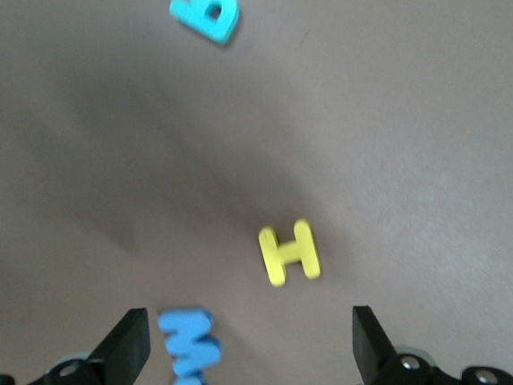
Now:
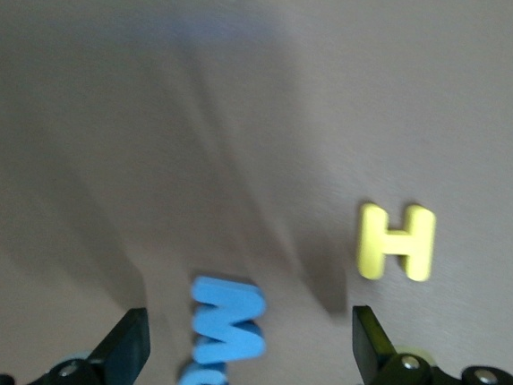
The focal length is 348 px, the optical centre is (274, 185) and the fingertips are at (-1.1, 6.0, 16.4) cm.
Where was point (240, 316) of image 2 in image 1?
[196, 335]
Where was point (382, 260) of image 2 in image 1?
[283, 268]
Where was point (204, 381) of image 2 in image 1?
out of view
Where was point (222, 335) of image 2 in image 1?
[187, 352]
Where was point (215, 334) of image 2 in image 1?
[182, 352]
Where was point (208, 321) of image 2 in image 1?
[176, 343]
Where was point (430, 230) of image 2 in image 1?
[309, 234]
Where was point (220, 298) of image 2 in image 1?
[180, 324]
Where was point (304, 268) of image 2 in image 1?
[233, 288]
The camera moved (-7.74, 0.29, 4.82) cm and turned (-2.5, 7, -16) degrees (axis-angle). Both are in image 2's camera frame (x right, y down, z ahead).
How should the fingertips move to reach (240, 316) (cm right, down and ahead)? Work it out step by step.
Match in image 1: (196, 335)
Lens distortion: small
With the camera's turn undone = (196, 335) rotated by (2.5, -7, 16) degrees = (114, 290)
Shift in x = 114 - 240 = -126 px
Pixels from centre = 114 - 274 = -160 px
Depth = (focal length · move right - pixels from centre · move ahead) / shift = (348 · (-7.74) - (-160) · 4.82) / (-126) = (-2693.52 - (-771.2)) / (-126) = -1922.32 / (-126) = 15.3 cm
Right of the camera = (x - centre x) · depth / focal length = (240 - 274) · 15.3 / 348 = -1.5 cm
Down from the camera = (y - centre y) · depth / focal length = (316 - 185) · 15.3 / 348 = 5.8 cm
Offset = (right, down, depth) - fingertips = (-1.5, 5.8, 15.3) - (-1.1, 6.0, 16.4) = (-0.4, -0.2, -1.1) cm
Between the fingers? yes
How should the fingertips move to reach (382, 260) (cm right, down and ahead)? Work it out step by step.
Match in image 1: (283, 268)
Lens distortion: small
With the camera's turn undone = (283, 268) rotated by (2.5, -7, 16) degrees = (220, 246)
Shift in x = 220 - 382 = -162 px
Pixels from centre = 220 - 274 = -54 px
Depth = (focal length · move right - pixels from centre · move ahead) / shift = (348 · (-7.74) - (-54) · 4.82) / (-162) = (-2693.52 - (-260.28)) / (-162) = -2433.24 / (-162) = 15.0 cm
Right of the camera = (x - centre x) · depth / focal length = (382 - 274) · 15.0 / 348 = 4.7 cm
Down from the camera = (y - centre y) · depth / focal length = (260 - 185) · 15.0 / 348 = 3.2 cm
Offset = (right, down, depth) - fingertips = (4.7, 3.2, 15.0) - (-1.1, 6.0, 16.4) = (5.8, -2.8, -1.4) cm
Between the fingers? no
